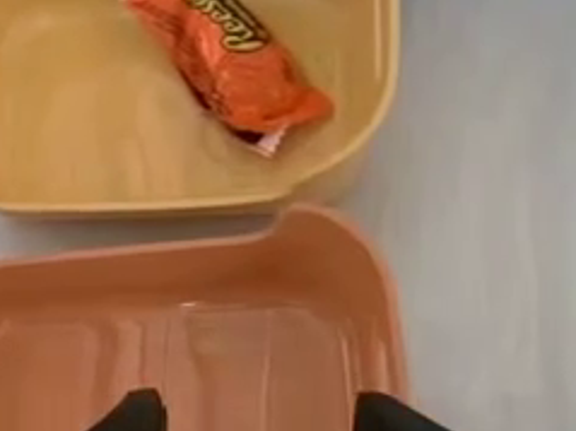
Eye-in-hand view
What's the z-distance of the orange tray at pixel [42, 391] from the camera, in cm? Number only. 24.7
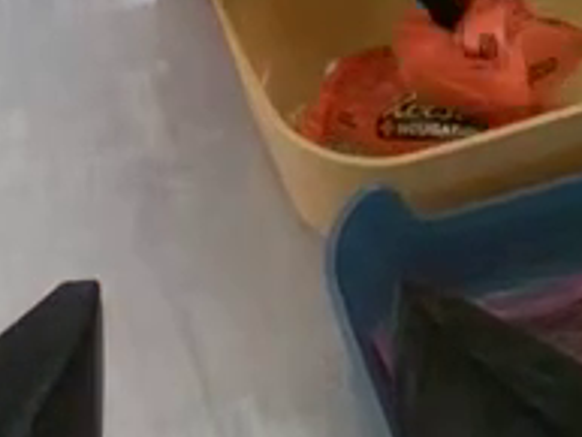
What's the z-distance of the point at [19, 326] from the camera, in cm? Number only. 8.9
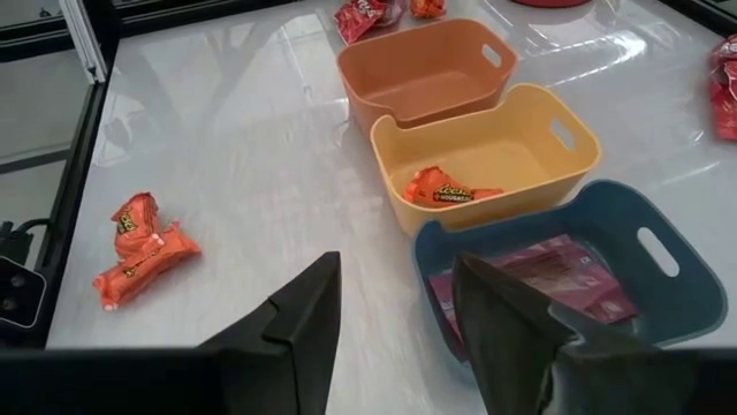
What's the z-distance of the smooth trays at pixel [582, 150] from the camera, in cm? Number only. 27.7
